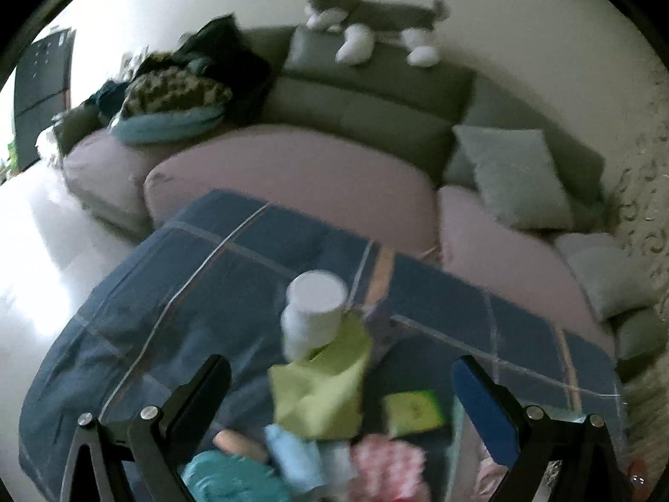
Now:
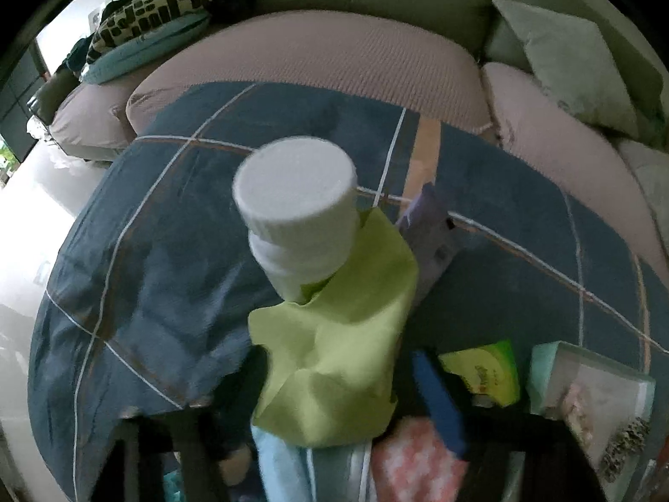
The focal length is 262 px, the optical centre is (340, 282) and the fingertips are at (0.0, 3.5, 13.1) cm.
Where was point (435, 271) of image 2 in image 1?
[383, 349]
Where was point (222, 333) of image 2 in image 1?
[249, 378]
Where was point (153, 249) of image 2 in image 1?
[197, 316]
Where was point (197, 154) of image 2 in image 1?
[228, 255]
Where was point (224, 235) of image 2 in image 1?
[251, 317]
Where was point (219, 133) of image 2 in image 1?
[243, 241]
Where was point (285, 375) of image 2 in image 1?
[293, 403]
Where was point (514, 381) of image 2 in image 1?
[438, 413]
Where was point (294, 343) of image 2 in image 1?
[298, 385]
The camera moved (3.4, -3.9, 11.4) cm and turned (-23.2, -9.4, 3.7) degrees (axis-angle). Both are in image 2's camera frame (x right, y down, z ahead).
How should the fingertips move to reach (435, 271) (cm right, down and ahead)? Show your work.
Same point in image 1: (383, 349)
Lens distortion: too large to triangulate
Depth ≈ 17.2 cm
Right of the camera ≈ 6.6 cm
Down from the camera ≈ -0.7 cm
Offset = (right, down, depth) − fingertips = (6.6, -0.7, 17.2) − (0.0, 3.5, 13.1) = (6.6, -4.2, 4.1) cm
Between the fingers? no
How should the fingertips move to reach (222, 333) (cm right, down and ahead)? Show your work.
Same point in image 1: (249, 378)
Lens distortion: small
Without the rotation = (249, 378) rotated by (23.2, 9.4, -3.7) degrees = (302, 270)
Shift in x = 302 − 222 = 80 px
Pixels from centre = 302 − 340 = -38 px
Depth = (focal length × move right − pixels from centre × move ahead) ÷ shift = (262 × 3.4 − (-38) × 11.4) ÷ 80 = (890.8 − (-433.2)) ÷ 80 = 1324 ÷ 80 = 16.6 cm
Right of the camera ≈ -8.1 cm
Down from the camera ≈ 3.5 cm
Offset = (right, down, depth) − fingertips = (-8.1, 3.5, 16.6) − (0.0, 3.5, 13.1) = (-8.1, 0.0, 3.5) cm
Between the fingers? no
